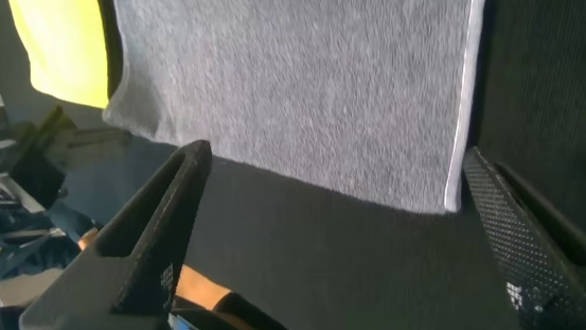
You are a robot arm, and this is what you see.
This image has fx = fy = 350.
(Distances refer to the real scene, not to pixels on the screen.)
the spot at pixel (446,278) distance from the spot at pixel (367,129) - 9.9 cm
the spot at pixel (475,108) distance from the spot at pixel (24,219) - 147.4 cm
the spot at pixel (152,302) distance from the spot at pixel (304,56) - 16.5 cm
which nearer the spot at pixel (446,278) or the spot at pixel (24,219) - the spot at pixel (446,278)
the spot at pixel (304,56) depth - 20.9 cm
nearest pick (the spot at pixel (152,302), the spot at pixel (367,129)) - the spot at pixel (152,302)
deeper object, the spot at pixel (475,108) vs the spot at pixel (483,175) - the spot at pixel (475,108)
